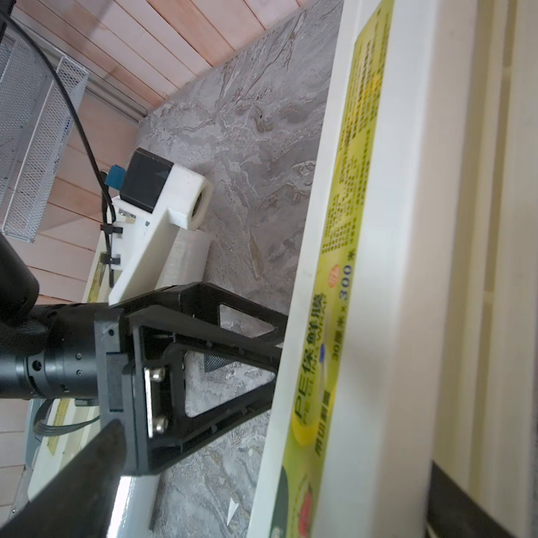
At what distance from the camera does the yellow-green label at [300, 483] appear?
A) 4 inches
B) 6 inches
A
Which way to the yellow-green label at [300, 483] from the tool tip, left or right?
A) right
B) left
A
